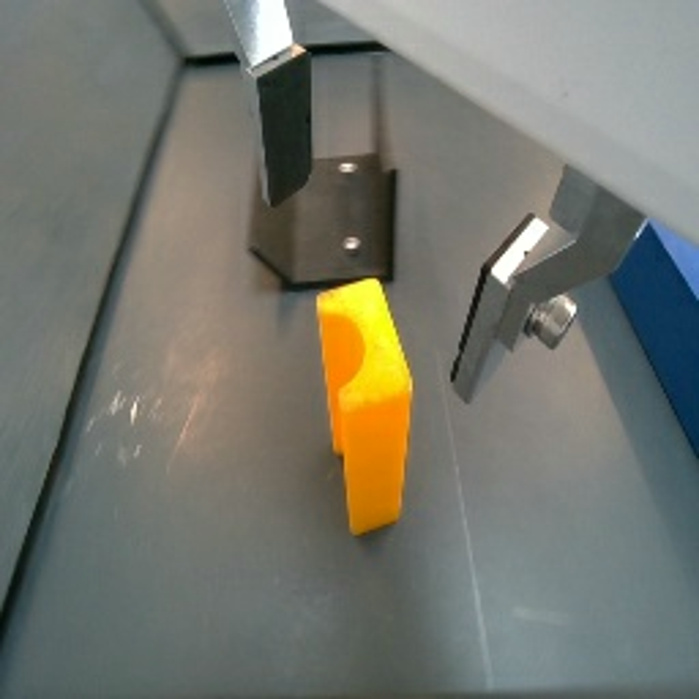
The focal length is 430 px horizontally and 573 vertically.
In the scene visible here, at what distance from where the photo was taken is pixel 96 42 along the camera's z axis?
0.42 metres

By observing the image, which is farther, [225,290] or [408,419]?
[225,290]

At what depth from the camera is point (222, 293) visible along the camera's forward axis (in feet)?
1.09

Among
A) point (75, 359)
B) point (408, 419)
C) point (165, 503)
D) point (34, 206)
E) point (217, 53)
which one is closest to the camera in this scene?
point (408, 419)

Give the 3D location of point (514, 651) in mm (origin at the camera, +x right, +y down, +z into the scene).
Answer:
(85, 110, 209)

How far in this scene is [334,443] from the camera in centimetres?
26.0

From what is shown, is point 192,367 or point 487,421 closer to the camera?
point 487,421

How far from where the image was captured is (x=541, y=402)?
27.2 centimetres

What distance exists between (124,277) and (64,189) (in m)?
0.07

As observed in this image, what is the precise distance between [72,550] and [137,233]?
20.9cm

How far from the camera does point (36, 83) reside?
1.170 ft

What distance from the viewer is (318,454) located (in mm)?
265

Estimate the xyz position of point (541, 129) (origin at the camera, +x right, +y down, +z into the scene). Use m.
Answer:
(0.032, -0.027, 0.068)

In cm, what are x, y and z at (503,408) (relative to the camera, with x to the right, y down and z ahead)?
(10.3, 2.7, 27.2)

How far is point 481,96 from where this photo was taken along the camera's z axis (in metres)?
0.07

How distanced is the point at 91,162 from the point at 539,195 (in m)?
0.39

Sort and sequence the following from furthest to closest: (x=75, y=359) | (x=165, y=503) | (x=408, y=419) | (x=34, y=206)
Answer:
(x=34, y=206), (x=75, y=359), (x=165, y=503), (x=408, y=419)

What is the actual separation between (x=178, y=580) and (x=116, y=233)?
23.0 centimetres

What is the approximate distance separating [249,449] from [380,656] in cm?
11.8

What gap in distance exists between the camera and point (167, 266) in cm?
35.2

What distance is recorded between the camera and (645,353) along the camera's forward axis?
11.15 inches

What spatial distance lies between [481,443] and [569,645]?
0.292 feet

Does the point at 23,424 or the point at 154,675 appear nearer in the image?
the point at 154,675
